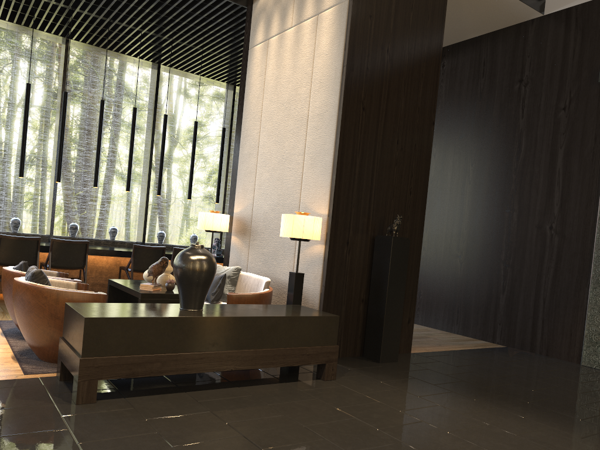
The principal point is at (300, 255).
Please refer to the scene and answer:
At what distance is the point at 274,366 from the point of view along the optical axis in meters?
3.81

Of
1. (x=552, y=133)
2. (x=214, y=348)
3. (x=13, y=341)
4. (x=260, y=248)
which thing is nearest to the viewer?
(x=214, y=348)

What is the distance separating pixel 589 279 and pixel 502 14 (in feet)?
11.4

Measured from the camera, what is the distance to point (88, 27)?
7.82m

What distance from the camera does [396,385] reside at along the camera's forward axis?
13.7 ft

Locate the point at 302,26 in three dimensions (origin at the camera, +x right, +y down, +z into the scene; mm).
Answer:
(22, -2421, 5468)

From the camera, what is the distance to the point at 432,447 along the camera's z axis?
9.56ft

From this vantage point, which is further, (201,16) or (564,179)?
(201,16)

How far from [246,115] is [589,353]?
4.80 metres

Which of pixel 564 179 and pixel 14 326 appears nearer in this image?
pixel 14 326

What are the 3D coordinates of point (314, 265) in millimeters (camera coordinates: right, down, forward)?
(145, 91, 5020)

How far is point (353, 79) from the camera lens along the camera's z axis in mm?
4837

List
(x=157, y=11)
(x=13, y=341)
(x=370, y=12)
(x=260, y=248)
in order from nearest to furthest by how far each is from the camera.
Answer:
(x=13, y=341) < (x=370, y=12) < (x=260, y=248) < (x=157, y=11)

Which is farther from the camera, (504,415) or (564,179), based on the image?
(564,179)

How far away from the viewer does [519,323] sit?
21.3ft

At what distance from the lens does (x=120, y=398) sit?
3223 millimetres

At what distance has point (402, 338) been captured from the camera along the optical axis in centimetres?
548

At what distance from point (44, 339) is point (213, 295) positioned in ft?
6.20

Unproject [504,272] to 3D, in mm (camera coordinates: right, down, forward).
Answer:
(2639, 212, 6703)

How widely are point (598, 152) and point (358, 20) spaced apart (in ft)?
10.4

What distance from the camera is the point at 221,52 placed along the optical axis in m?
8.26

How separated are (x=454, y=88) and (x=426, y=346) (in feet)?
12.7

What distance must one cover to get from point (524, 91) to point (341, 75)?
10.0 ft
